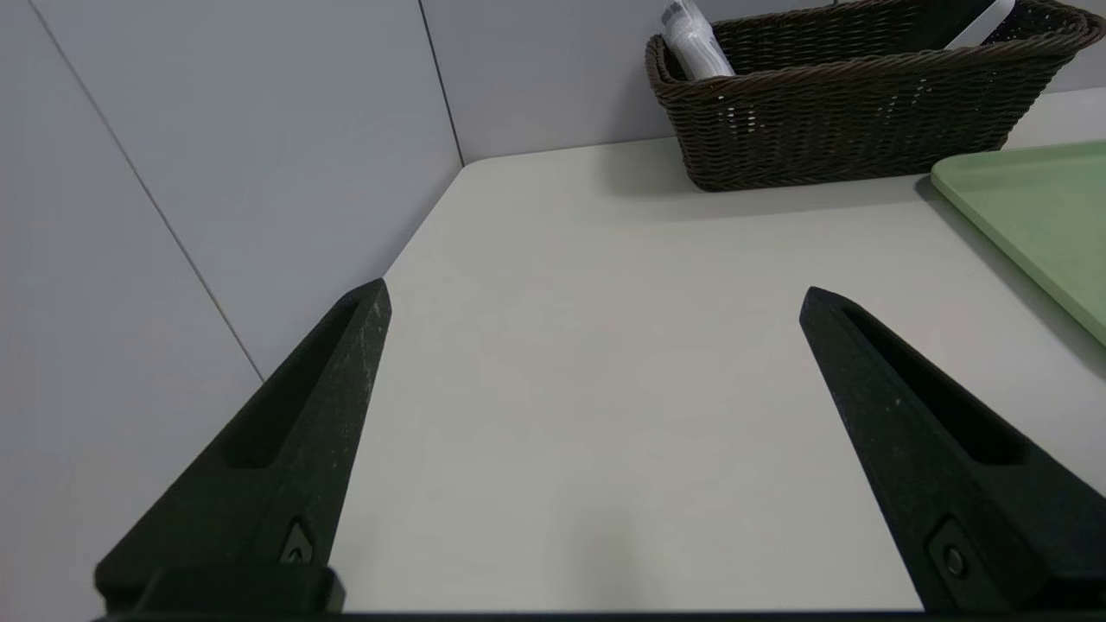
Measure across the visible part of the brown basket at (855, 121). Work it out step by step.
Actual size ≈ 26.9 cm
Opposite edges: (655, 96), (1039, 96)
Size in the image = 1039 - 655 = 384 px
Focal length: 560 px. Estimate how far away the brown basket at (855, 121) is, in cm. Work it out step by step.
Distance = focal length · actual size / size in the image = 560 · 26.9 / 384 = 39.2 cm
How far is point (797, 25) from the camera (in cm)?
52.1
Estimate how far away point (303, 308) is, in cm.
37.2
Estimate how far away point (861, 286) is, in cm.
33.6
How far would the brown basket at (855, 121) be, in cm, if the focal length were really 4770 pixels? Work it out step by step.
Distance = focal length · actual size / size in the image = 4770 · 26.9 / 384 = 334.1 cm
